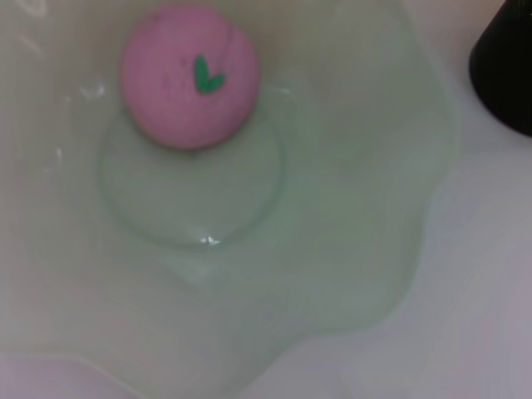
> For the pink peach at (x=189, y=76), is its width over 9 cm? (Y/N)
N
> What is the distance between the camera and the pink peach at (x=189, y=76)? Give it in centimeters.
Approx. 22.6 cm
